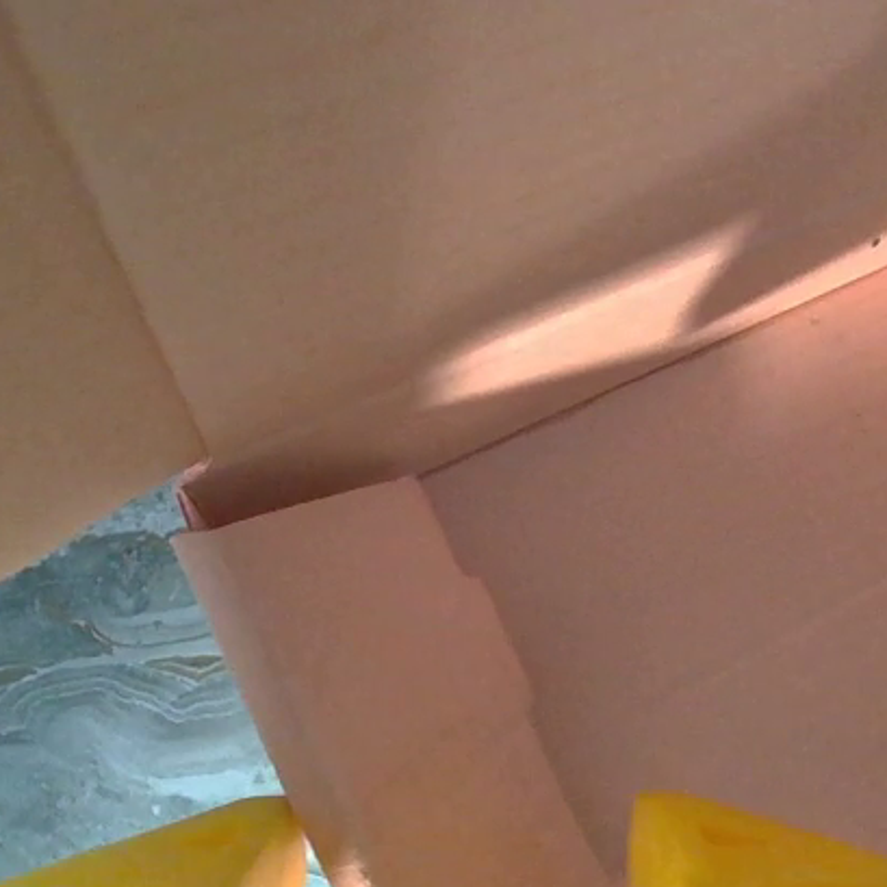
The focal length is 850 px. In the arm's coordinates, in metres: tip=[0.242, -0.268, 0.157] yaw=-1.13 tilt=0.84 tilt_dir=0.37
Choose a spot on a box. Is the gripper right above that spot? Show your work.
Box: at (744, 541)
Spot straight below the gripper: (421, 857)
Offset right in the image ~ 0.049 m
Offset up in the image ~ 0.049 m
Image right, in the arm's axes = (cos(yaw), sin(yaw)) = (cos(-1.13), sin(-1.13)) = (0.427, -0.904)
Image up, in the arm's axes = (-sin(yaw), cos(yaw)) = (0.904, 0.427)
Move = offset right * image right + offset up * image up = 0.049 * (0.427, -0.904) + 0.049 * (0.904, 0.427) = (0.065, -0.023) m
Target = tip + move = (0.242, -0.268) + (0.065, -0.023) = (0.307, -0.291) m
Length of the move = sqrt(0.065**2 + (-0.023)**2) = 0.069 m
Lined up (within 0.02 m)? 0.069 >= 0.02, so no
